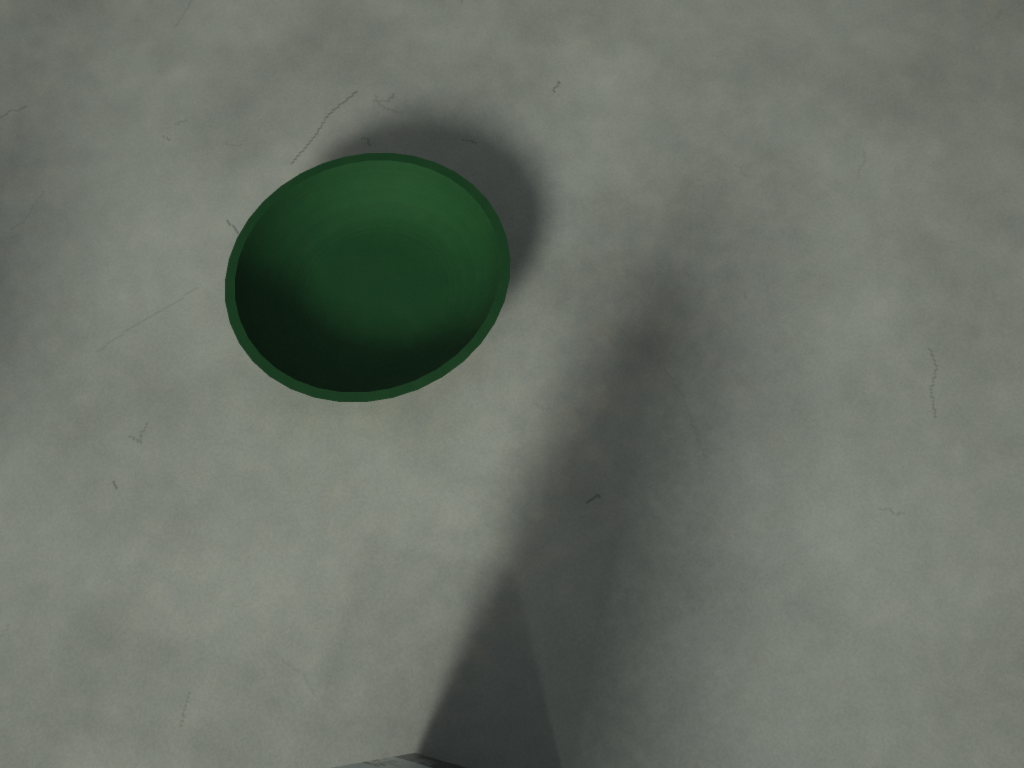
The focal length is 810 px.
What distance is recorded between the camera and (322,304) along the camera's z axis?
257 mm

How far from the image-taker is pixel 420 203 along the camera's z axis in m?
0.264

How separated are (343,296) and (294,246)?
23mm

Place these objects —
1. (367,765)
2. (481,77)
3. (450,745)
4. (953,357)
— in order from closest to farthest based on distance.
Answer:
1. (367,765)
2. (450,745)
3. (953,357)
4. (481,77)

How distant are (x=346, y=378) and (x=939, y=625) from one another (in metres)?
0.177

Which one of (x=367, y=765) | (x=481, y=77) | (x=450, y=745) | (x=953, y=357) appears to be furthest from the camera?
(x=481, y=77)

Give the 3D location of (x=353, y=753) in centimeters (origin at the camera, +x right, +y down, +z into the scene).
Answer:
(-4.1, 9.5, 20.9)

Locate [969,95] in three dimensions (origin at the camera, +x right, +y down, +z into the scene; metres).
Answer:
(0.158, -0.100, 0.282)

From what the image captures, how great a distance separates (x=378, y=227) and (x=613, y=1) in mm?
130

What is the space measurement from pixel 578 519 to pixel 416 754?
0.243 feet

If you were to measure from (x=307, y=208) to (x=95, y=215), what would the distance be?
7.9 centimetres

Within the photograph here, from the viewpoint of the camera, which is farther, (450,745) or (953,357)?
(953,357)

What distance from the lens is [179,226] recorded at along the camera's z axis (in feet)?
0.905

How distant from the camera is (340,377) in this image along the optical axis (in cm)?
24.1

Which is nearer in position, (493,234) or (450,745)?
(450,745)

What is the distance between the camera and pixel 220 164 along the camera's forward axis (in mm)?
285

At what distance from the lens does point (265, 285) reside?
0.253 meters

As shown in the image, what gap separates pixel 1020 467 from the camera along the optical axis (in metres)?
0.230

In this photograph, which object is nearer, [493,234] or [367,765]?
[367,765]

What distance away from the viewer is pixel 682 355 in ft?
0.815

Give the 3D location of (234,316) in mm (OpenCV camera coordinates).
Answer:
(-82, -20, 240)

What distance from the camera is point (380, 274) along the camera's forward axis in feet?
0.853

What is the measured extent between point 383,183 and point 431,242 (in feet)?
0.081
